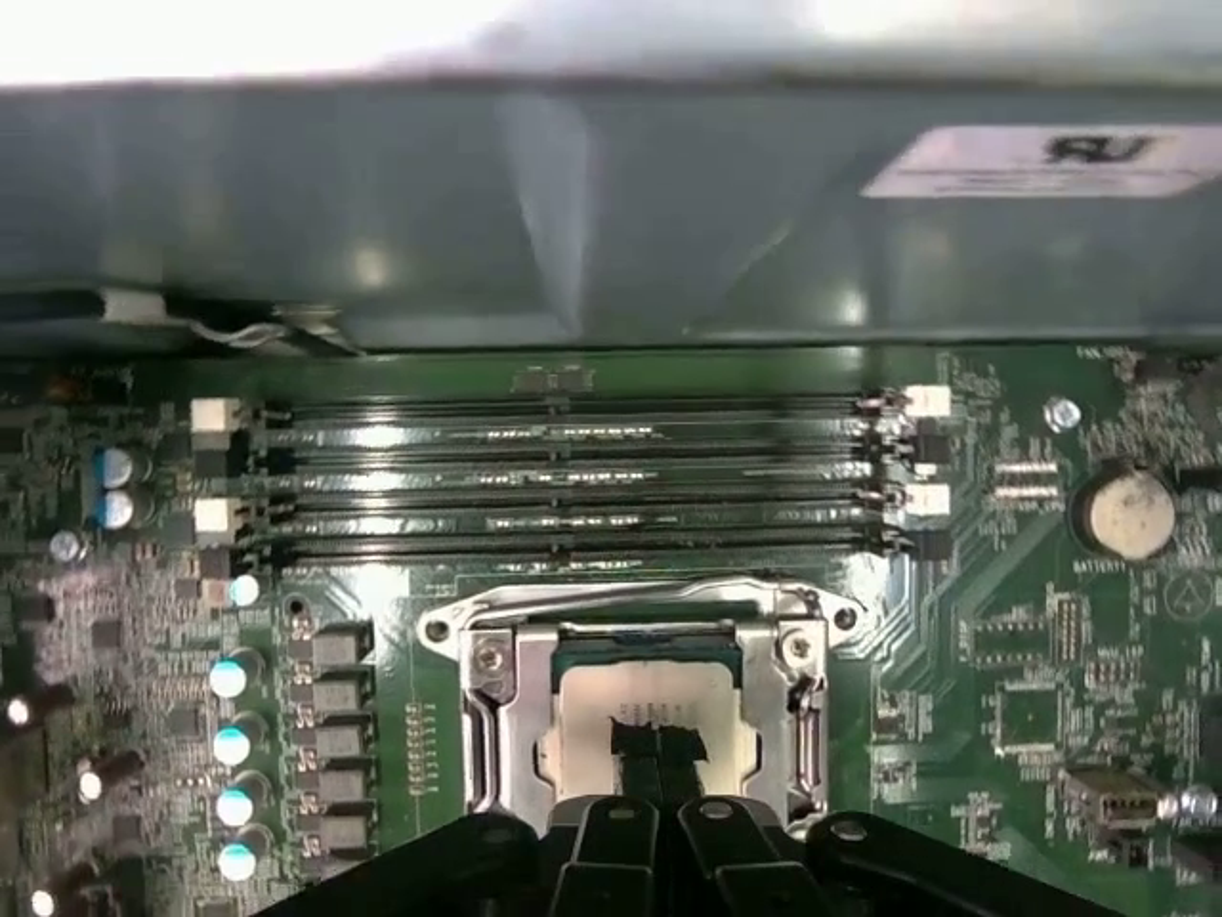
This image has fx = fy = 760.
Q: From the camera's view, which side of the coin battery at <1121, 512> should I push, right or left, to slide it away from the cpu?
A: left
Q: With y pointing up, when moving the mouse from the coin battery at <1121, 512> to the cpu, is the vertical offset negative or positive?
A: negative
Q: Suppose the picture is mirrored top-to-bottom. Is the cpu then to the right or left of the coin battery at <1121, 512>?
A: left
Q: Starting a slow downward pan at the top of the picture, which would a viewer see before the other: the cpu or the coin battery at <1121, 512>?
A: the coin battery
